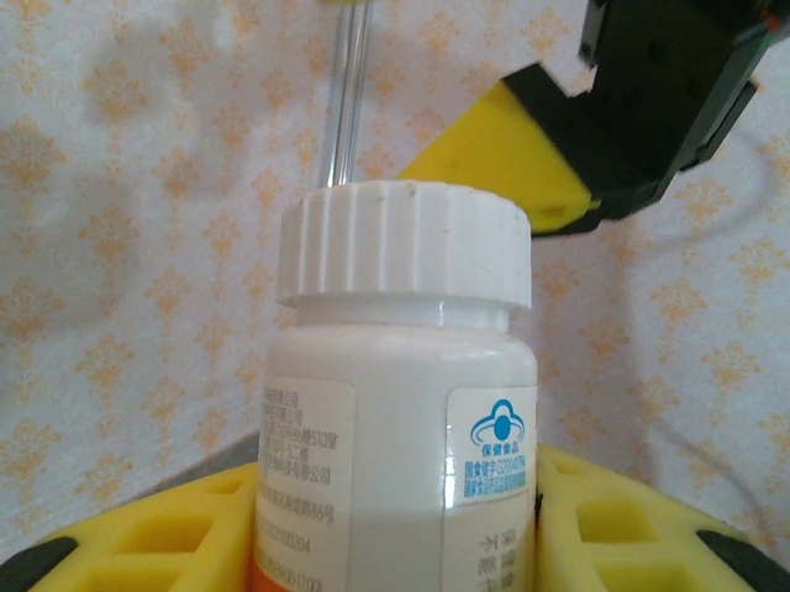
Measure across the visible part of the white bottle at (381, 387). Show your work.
Real size ≈ 3.9 cm
Edge pixels: (265, 384), (536, 393)
Size in pixels = sqrt((536 - 265)^2 + (393 - 384)^2) = 271 px
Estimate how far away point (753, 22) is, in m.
0.105
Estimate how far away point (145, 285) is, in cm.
49.0
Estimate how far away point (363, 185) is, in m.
0.064
